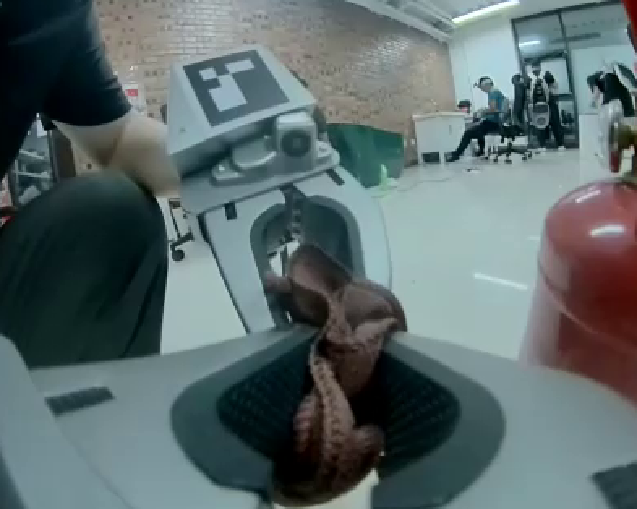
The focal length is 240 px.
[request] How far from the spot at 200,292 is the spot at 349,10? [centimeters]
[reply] 363 cm.
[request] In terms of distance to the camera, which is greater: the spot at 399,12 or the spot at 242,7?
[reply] The spot at 399,12.
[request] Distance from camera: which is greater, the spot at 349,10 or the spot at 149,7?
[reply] The spot at 349,10.
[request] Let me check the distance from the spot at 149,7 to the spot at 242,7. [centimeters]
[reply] 90 cm.
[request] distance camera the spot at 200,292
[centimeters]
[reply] 95 cm.
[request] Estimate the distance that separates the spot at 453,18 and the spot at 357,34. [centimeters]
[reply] 221 cm.
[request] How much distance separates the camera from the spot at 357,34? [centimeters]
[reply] 236 cm.
